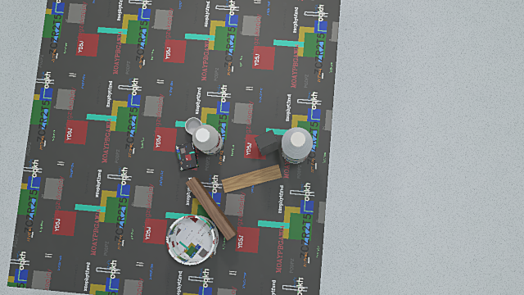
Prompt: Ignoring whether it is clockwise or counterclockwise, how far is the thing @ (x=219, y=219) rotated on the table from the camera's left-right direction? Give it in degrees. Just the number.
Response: 53

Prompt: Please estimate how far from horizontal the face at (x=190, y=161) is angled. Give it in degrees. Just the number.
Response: 0

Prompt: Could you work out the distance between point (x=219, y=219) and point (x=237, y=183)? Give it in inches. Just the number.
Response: 4.2

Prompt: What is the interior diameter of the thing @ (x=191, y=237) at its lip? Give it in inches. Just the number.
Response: 4.0

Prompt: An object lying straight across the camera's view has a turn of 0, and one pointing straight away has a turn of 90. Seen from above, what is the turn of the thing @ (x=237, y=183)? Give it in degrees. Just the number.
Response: 15

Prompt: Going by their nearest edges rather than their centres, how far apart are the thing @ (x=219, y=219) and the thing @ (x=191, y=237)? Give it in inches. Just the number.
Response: 0.3

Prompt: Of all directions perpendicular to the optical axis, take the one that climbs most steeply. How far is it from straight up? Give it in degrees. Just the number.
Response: 83

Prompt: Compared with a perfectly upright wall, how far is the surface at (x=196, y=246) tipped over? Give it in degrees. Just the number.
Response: 90

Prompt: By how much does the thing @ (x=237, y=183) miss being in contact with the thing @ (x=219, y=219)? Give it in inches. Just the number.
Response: 1.2

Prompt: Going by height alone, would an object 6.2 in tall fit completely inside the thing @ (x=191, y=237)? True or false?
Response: false

